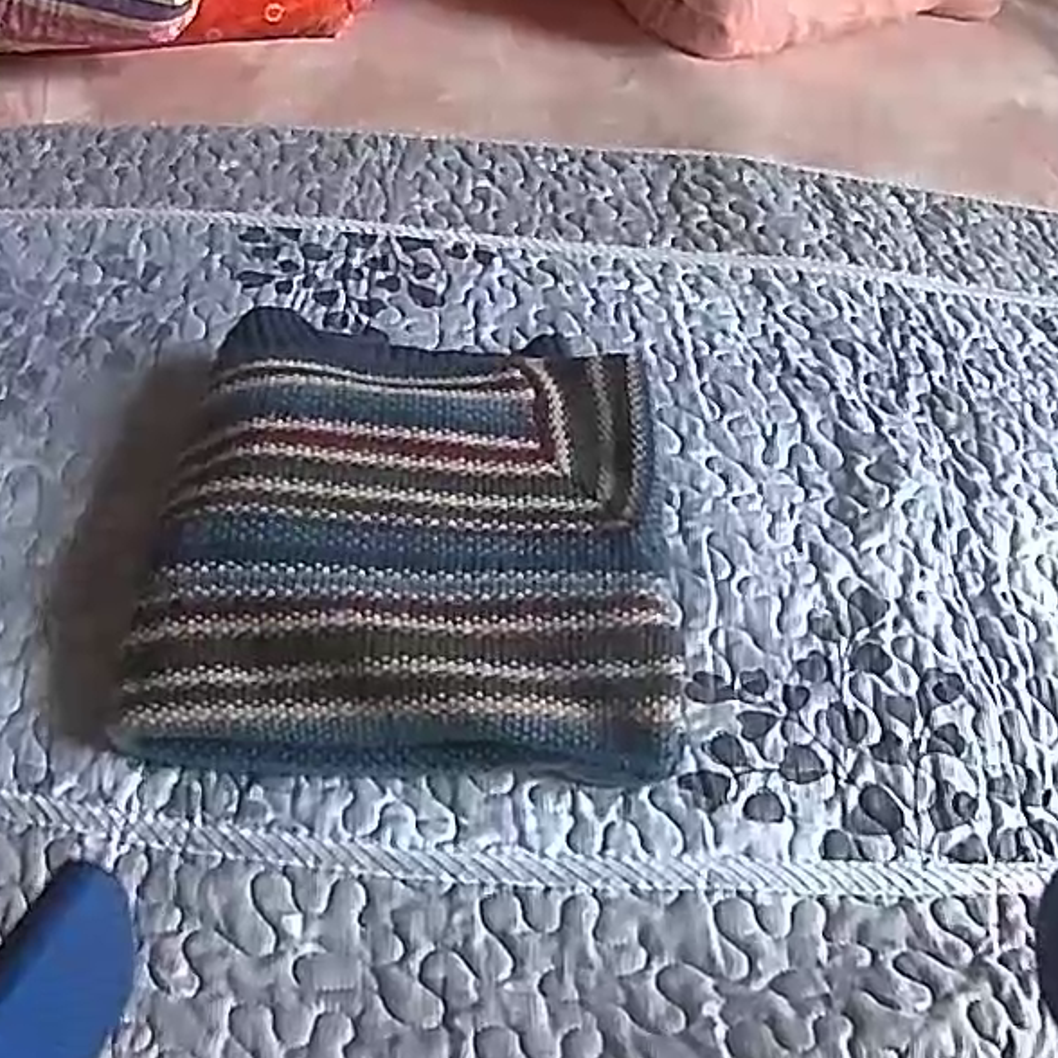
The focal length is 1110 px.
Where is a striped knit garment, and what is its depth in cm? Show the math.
Pixel: (405, 562)
Endpoints: (163, 530), (666, 578)
Span in the image = √((666 - 163)² + (578 - 530)²) = 505 px
True span ≈ 24.6 cm
Depth = focal length × true span / span in the image = 1110 × 24.6 / 505 = 54.1 cm
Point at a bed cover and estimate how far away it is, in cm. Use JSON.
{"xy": [1006, 107], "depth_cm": 112.2}
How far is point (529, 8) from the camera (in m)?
1.127
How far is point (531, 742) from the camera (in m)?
0.486
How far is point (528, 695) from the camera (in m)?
0.490
